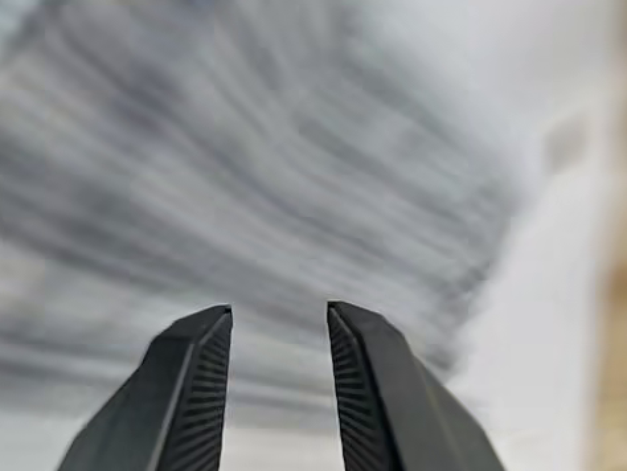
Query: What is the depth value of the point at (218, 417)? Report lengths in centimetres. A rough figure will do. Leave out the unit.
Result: 8
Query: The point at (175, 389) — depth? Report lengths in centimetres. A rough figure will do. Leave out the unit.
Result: 6
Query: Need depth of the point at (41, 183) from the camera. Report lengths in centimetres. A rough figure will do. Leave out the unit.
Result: 13
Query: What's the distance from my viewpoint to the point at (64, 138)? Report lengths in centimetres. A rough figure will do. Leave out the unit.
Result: 13
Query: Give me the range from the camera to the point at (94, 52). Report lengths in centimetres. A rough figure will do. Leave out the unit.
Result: 14
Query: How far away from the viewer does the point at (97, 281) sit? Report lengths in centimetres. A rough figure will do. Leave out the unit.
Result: 14
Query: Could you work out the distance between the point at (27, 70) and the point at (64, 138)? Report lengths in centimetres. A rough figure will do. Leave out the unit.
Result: 2
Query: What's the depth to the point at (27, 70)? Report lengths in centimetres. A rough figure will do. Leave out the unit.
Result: 13
